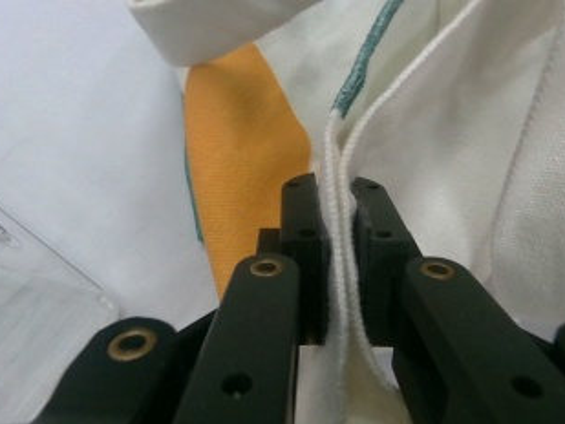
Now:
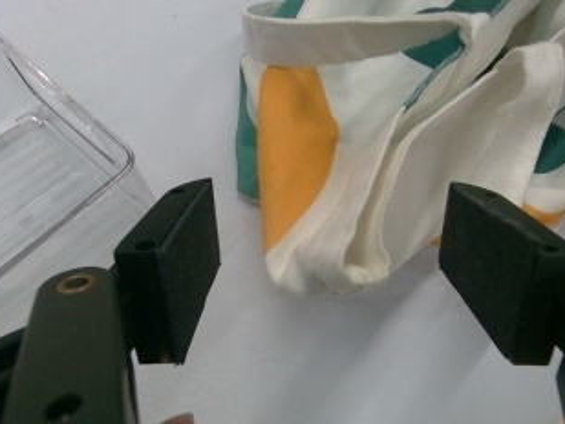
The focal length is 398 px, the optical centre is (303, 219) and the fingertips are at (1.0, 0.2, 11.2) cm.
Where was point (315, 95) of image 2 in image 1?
[265, 95]
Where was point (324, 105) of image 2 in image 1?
[282, 105]
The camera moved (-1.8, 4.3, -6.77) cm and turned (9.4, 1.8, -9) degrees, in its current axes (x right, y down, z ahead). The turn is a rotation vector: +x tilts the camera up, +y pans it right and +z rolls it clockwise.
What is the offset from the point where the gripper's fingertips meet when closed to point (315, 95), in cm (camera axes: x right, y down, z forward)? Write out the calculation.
In image 1: (265, 95)
Lens distortion: small
With the camera's turn undone = (265, 95) rotated by (-9.4, -1.8, 9) degrees = (268, 158)
Shift in y = 158 - 95 = 63 px
Pixels from centre = 158 - 219 = -61 px
Depth = (focal length * move down - pixels from centre * move ahead) / shift = (398 * 4.3 - (-61) * (-6.77)) / 63 = (1711.4 - 412.97) / 63 = 1298.43 / 63 = 20.6 cm
Right of the camera = (x - centre x) * depth / focal length = (315 - 303) * 20.6 / 398 = 0.6 cm
Down from the camera = (y - centre y) * depth / focal length = (95 - 219) * 20.6 / 398 = -6.4 cm
From the fingertips = (right, down, depth) - fingertips = (0.6, -6.4, 20.6) - (1.0, 0.2, 11.2) = (-0.4, -6.6, 9.4) cm
Between the fingers? no
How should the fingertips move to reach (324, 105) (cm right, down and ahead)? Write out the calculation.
In image 1: (282, 105)
Lens distortion: small
With the camera's turn undone = (282, 105) rotated by (-9.4, -1.8, 9) degrees = (283, 170)
Shift in y = 170 - 105 = 65 px
Pixels from centre = 170 - 219 = -49 px
Depth = (focal length * move down - pixels from centre * move ahead) / shift = (398 * 4.3 - (-49) * (-6.77)) / 65 = (1711.4 - 331.73) / 65 = 1379.67 / 65 = 21.2 cm
Right of the camera = (x - centre x) * depth / focal length = (324 - 303) * 21.2 / 398 = 1.1 cm
Down from the camera = (y - centre y) * depth / focal length = (105 - 219) * 21.2 / 398 = -6.1 cm
From the fingertips = (right, down, depth) - fingertips = (1.1, -6.1, 21.2) - (1.0, 0.2, 11.2) = (0.1, -6.3, 10.0) cm
Between the fingers? no
